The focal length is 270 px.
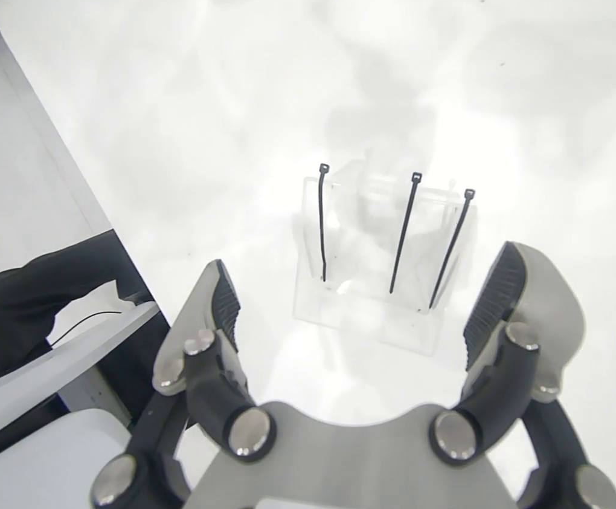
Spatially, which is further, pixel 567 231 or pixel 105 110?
pixel 105 110

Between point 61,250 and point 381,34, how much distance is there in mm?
980

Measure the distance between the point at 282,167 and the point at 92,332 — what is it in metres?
0.495

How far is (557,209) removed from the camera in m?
0.136

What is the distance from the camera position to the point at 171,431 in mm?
81

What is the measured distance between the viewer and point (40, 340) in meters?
0.859

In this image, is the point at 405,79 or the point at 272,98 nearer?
the point at 405,79

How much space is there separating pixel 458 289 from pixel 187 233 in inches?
8.89

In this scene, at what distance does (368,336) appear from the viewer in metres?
0.216

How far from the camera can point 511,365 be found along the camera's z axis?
6.1 cm

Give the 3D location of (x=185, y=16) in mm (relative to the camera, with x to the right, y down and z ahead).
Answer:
(-80, -161, 192)

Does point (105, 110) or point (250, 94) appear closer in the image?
point (250, 94)

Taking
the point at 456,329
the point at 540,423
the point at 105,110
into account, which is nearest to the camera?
the point at 540,423

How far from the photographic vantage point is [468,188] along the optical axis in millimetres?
152

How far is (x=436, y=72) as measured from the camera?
0.141 m

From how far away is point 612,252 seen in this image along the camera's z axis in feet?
0.429

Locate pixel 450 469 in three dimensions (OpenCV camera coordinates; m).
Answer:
(0.029, 0.043, 0.051)

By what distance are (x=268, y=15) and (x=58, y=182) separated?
1.576 m

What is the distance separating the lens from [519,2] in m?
0.117

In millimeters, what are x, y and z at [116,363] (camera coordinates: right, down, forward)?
(-374, 217, 637)

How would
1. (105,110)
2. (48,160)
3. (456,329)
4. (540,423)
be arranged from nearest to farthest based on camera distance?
(540,423), (456,329), (105,110), (48,160)

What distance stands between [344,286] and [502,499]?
0.164 meters
